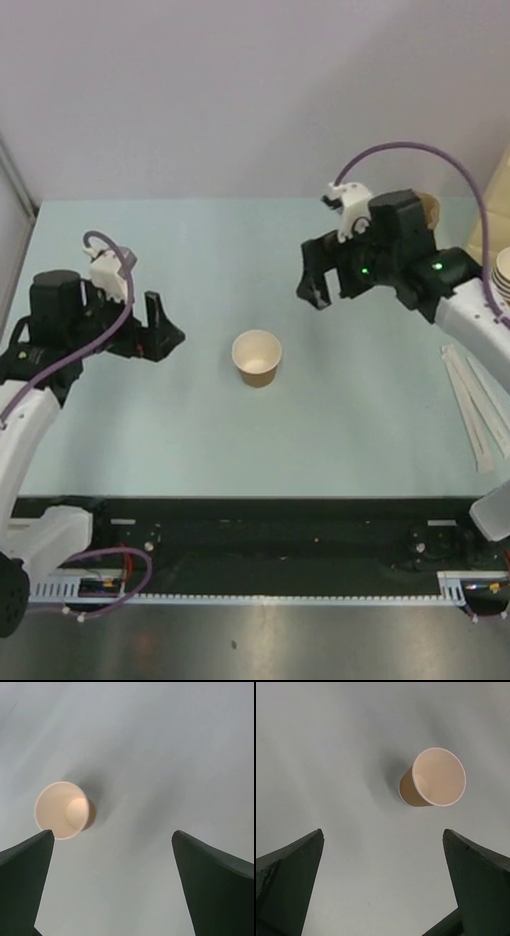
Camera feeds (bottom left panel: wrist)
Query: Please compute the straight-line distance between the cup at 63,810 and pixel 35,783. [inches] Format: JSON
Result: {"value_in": 4.0}
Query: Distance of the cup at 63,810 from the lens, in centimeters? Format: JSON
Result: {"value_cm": 37.6}
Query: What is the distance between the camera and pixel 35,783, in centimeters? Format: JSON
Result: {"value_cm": 41.7}
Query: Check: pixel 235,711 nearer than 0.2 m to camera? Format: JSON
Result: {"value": false}
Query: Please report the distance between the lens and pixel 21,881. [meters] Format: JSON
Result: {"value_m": 0.096}
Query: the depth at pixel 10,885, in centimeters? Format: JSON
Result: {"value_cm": 8.5}
